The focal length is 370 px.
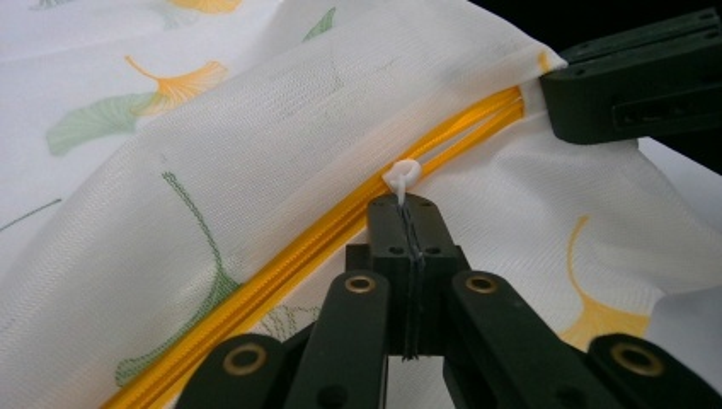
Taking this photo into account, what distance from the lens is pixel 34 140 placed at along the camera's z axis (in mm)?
161

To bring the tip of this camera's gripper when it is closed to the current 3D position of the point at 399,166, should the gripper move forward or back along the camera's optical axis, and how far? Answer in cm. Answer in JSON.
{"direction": "back", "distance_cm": 1.8}

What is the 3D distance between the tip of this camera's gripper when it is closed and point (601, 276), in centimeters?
7.7

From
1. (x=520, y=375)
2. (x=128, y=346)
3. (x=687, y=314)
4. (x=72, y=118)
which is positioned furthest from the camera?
(x=72, y=118)

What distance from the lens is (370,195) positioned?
0.314 feet

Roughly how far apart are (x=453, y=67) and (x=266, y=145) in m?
0.063

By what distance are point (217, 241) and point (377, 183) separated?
41mm

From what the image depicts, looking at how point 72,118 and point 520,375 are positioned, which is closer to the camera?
point 520,375

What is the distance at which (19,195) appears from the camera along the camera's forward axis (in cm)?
14.3

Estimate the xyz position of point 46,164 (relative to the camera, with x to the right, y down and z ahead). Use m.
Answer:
(-0.132, -0.017, 0.153)

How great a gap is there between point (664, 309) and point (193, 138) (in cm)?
16.2

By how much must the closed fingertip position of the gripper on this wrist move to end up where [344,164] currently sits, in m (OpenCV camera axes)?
(-0.014, -0.017, -0.023)

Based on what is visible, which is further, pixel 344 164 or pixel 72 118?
pixel 72 118

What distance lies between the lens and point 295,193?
0.285 feet

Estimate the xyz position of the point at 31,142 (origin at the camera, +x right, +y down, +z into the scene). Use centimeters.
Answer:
(-14.4, -2.7, 16.0)

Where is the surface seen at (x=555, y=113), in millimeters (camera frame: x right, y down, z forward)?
(57, -27, 107)

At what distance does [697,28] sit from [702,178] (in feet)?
0.406

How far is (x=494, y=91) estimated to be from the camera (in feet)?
0.379

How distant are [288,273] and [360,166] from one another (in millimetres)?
32

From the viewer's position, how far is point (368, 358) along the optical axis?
0.051 meters

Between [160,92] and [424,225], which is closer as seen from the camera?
[424,225]

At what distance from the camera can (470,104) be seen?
116 mm

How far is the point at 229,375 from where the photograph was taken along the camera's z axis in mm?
52

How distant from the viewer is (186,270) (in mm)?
82

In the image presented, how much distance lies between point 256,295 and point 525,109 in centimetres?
9.4

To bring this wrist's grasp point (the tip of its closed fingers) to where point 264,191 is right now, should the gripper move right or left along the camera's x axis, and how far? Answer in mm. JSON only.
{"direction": "left", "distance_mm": 32}

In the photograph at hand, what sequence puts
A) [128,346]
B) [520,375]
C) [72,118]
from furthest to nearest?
1. [72,118]
2. [128,346]
3. [520,375]
